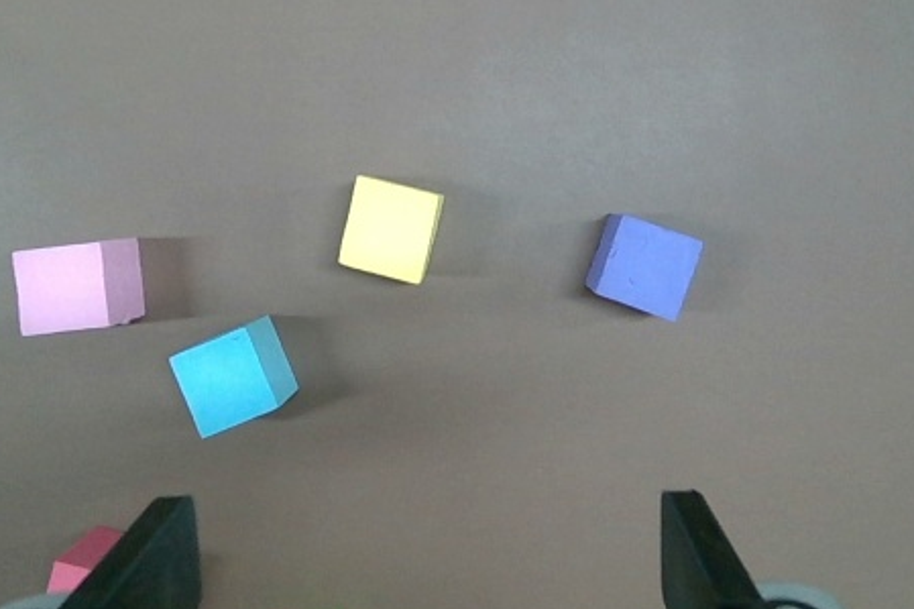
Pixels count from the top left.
<question>What translation, sideways and vertical only, points the jaws at the yellow cube in centimetres? Use signs: + is right and up.</question>
<answer>(-4.9, 0.5)</answer>
<question>Test item: indicate whether the blue block at (237, 375) is located left or right of the gripper.</question>
<answer>left</answer>
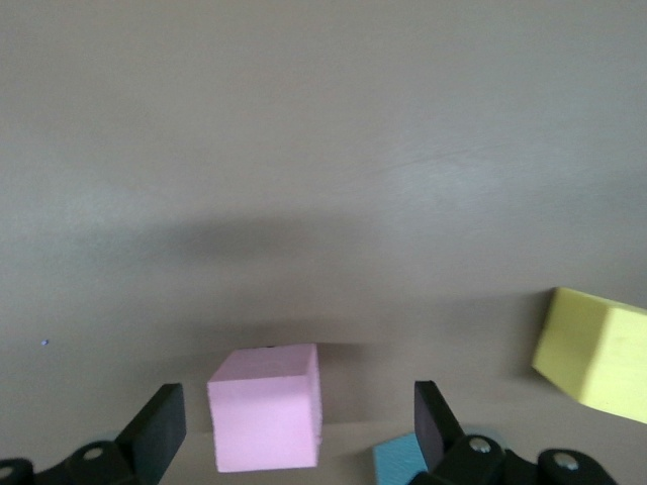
<question>What translation, sideways and vertical only, points the jaws at the matte pink cube in centimetres? Count right and up as positive.</question>
<answer>(-2.5, -3.2)</answer>
<question>Test item: indicate whether the blue block at (398, 459) is located left or right of the gripper.</question>
<answer>right</answer>
